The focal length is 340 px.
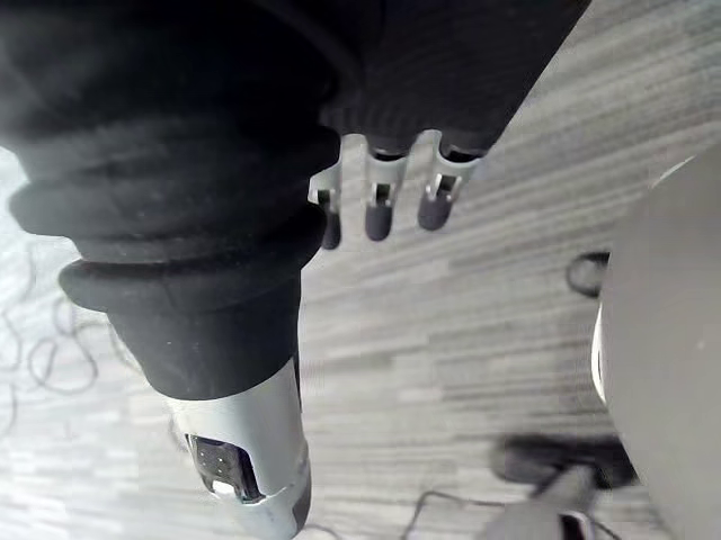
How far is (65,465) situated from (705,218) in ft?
5.720

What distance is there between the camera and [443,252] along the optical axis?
0.657m

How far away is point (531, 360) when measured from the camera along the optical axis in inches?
23.78

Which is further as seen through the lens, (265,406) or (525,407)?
(525,407)

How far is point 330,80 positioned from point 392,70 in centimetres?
1.7

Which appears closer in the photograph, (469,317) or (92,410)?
(469,317)

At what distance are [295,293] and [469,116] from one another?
2.40 inches

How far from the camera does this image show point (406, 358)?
2.292 feet

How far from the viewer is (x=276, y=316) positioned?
57 millimetres

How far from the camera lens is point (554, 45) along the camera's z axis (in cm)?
8.0

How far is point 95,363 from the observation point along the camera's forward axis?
1.137 m

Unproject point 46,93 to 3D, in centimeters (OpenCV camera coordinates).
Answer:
(-3.3, -2.1, 3.6)

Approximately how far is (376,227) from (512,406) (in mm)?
569

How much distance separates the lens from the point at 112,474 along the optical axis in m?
1.106

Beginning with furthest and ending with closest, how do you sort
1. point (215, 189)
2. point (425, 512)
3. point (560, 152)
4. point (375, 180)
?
1. point (425, 512)
2. point (560, 152)
3. point (375, 180)
4. point (215, 189)

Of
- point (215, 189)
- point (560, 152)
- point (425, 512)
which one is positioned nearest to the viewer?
point (215, 189)

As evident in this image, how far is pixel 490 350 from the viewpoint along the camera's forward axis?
0.631 metres

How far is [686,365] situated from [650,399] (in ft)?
0.088

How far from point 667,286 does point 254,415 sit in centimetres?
18.9

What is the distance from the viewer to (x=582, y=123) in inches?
21.89

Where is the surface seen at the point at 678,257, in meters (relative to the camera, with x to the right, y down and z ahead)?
(0.148, -0.013, 0.155)

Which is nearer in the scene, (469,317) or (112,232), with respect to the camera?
(112,232)

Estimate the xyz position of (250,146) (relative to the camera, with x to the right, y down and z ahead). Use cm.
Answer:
(-1.3, -1.8, 4.3)
